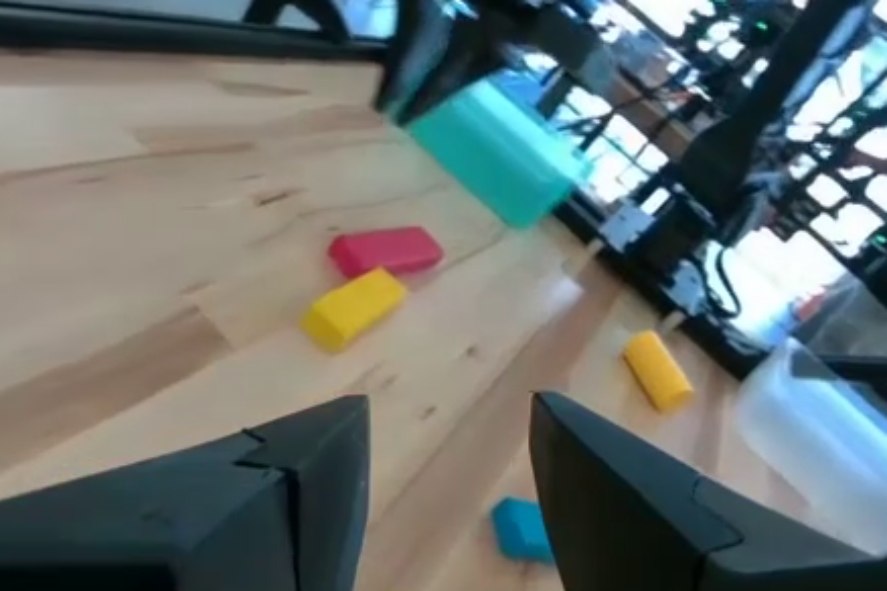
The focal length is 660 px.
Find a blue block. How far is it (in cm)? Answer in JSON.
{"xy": [515, 515], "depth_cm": 31.0}
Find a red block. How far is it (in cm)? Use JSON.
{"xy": [397, 249], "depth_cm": 42.6}
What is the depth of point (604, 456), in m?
0.079
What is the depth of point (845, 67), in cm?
60.7
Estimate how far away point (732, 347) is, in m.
0.650
